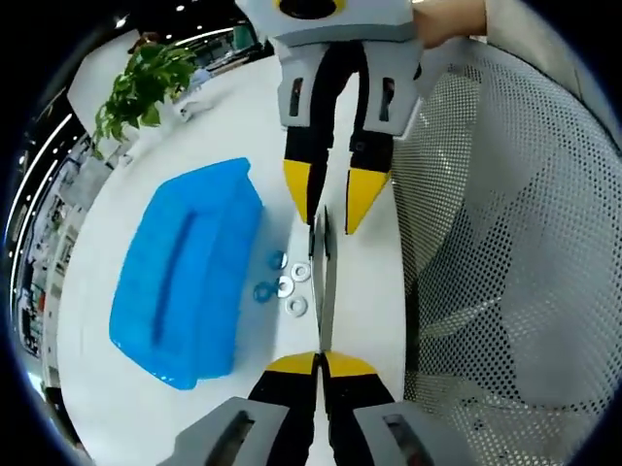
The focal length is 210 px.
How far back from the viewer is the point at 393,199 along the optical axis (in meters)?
0.171

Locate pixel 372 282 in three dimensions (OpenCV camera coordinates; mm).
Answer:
(35, 22, 142)

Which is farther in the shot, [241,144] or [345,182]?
[241,144]

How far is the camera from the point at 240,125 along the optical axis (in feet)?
0.978

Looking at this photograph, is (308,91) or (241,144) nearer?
(308,91)

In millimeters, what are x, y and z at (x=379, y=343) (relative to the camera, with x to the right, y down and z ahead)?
(37, 60, 122)

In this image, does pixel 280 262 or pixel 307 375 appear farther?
pixel 280 262

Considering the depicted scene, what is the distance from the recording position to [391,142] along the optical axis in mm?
96

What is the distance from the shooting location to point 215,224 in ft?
0.621

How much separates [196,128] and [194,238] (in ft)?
1.226

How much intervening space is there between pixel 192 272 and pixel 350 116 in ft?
0.928

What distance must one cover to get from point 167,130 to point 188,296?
613 mm

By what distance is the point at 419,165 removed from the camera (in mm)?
189

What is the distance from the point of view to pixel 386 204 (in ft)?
0.557

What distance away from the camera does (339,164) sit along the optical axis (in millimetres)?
201

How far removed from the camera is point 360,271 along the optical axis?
5.80 inches

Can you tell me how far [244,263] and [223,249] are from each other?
32 mm

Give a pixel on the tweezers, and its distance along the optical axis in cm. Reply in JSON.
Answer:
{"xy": [326, 282], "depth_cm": 14.8}
